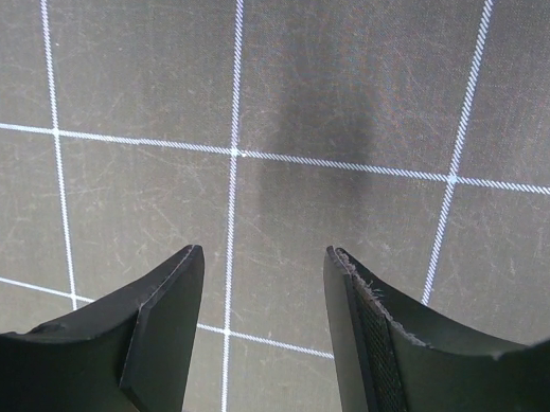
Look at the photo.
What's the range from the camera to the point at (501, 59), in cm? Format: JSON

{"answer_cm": 16.8}

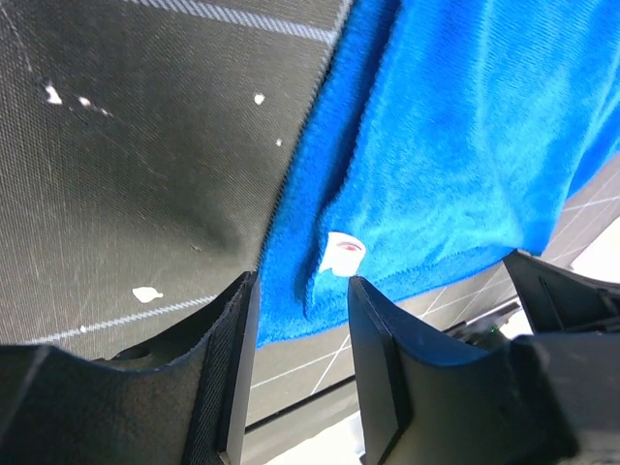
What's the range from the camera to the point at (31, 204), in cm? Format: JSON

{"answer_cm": 9.4}

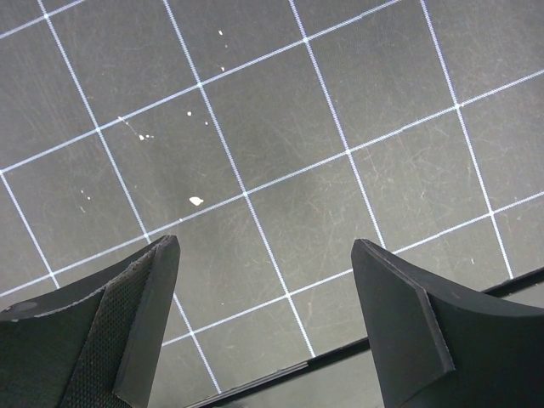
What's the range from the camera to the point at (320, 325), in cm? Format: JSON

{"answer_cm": 33.4}

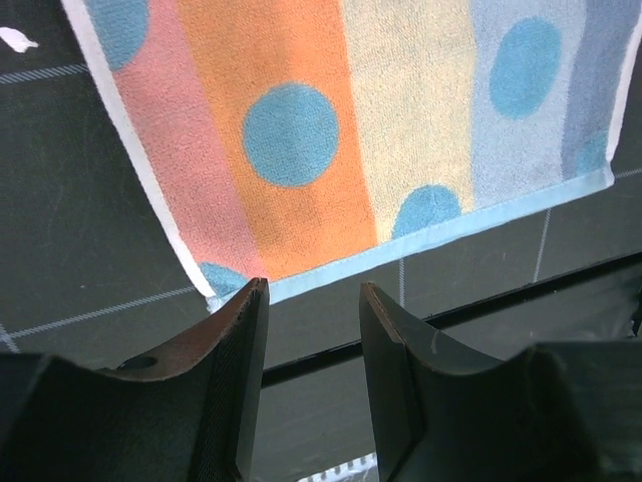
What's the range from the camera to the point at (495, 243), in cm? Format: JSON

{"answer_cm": 25.7}

